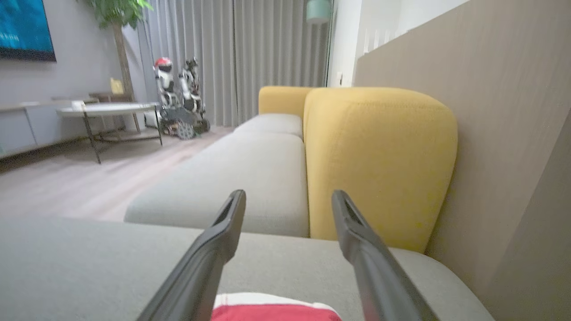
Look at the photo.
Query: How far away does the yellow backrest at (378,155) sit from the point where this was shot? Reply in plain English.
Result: Seen from the camera, the yellow backrest at (378,155) lies at a depth of 500 mm.
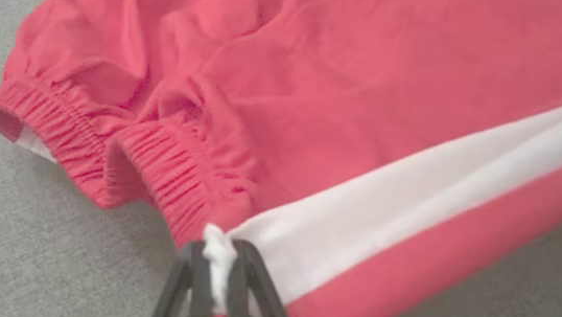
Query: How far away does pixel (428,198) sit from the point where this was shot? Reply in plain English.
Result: Seen from the camera, pixel (428,198) lies at a depth of 134 mm.
